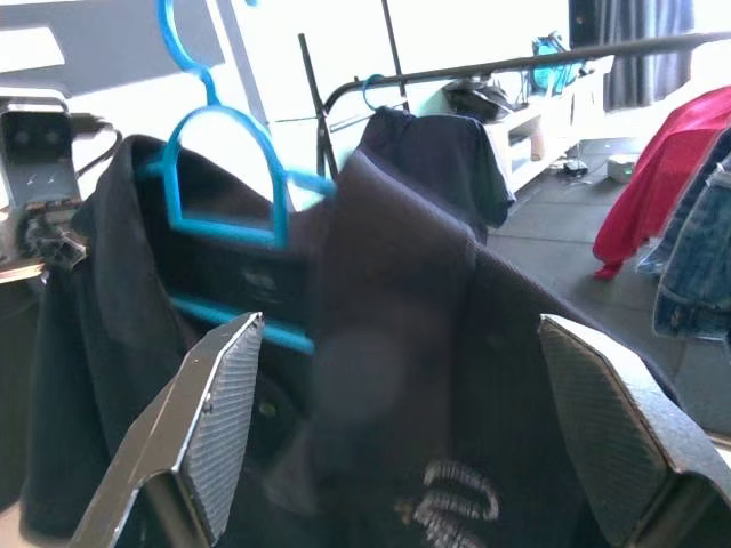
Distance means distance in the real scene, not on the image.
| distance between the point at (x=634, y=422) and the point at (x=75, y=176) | 33.7 centimetres |
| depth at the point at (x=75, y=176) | 30.2 centimetres |
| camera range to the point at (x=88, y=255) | 28.1 centimetres |
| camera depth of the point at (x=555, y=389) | 10.2 centimetres |
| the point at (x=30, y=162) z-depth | 29.0 centimetres |
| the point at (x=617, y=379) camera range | 8.0 centimetres |
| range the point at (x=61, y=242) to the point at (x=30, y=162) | 5.7 centimetres |
